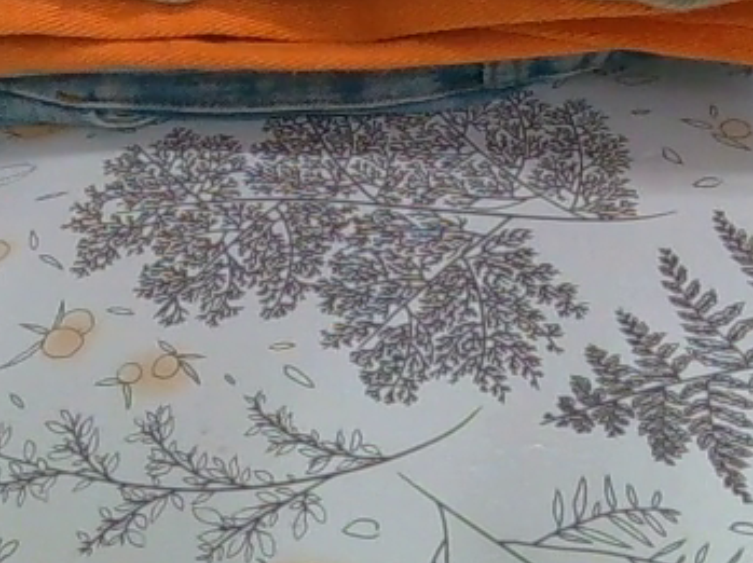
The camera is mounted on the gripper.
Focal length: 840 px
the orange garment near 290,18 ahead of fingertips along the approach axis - 142 millimetres
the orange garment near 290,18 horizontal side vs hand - left
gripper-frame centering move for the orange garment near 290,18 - 15 millimetres to the left, 21 millimetres up
